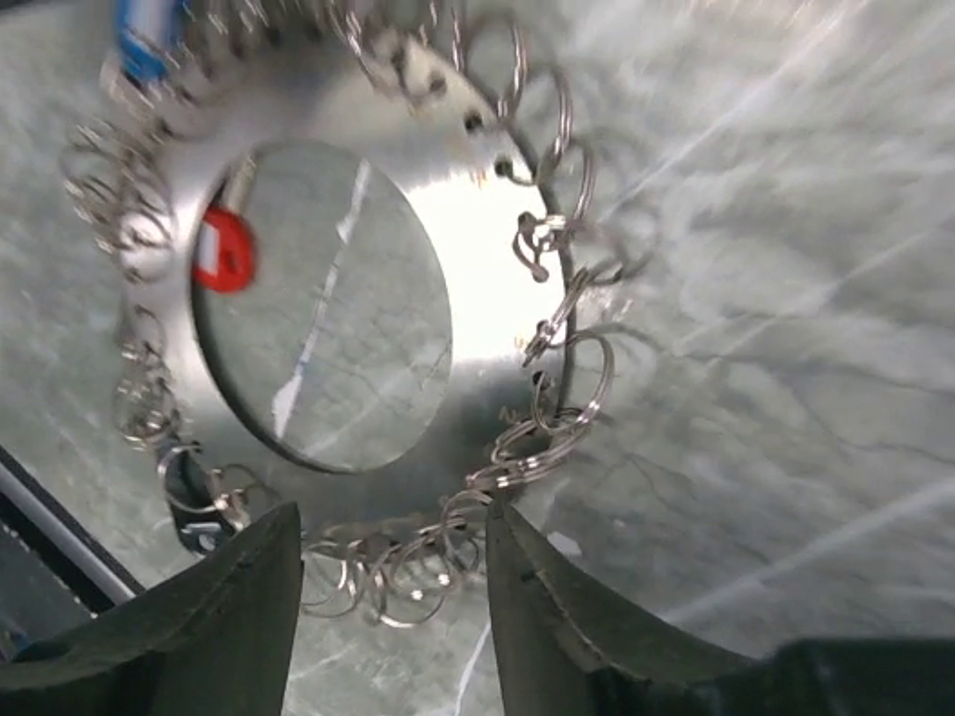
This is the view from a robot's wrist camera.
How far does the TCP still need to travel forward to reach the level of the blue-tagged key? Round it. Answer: 0.12 m
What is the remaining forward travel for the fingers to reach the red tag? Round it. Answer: 0.08 m
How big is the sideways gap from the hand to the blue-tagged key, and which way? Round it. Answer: Left by 0.07 m
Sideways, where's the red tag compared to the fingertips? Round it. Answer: Left by 0.05 m
